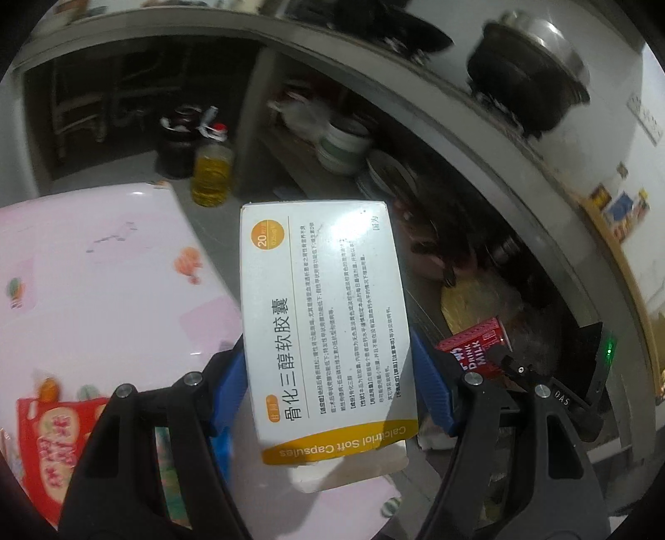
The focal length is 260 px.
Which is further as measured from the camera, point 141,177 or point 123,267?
point 141,177

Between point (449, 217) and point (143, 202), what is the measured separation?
748 millimetres

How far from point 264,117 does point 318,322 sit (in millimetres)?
927

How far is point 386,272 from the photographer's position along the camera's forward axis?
11.1 centimetres

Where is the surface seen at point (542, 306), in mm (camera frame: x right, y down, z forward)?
(537, 98, 490)

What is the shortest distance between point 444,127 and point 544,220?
0.698ft

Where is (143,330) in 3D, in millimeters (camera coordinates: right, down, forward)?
(-209, 68, 220)

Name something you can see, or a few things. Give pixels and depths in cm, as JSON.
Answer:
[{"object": "white box", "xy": [325, 315], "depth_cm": 10.1}]

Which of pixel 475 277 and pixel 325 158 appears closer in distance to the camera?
pixel 475 277

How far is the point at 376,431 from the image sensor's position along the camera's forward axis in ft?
0.30

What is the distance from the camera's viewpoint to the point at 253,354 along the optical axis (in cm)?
9.2

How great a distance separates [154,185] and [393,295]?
0.42 meters

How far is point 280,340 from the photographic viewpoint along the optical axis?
0.314ft

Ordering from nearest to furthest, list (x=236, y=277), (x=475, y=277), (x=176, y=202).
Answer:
(x=176, y=202) → (x=475, y=277) → (x=236, y=277)

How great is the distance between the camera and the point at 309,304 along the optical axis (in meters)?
0.10

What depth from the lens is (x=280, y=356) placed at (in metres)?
0.09

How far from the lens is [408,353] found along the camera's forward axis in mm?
104

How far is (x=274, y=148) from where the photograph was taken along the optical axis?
0.82 m
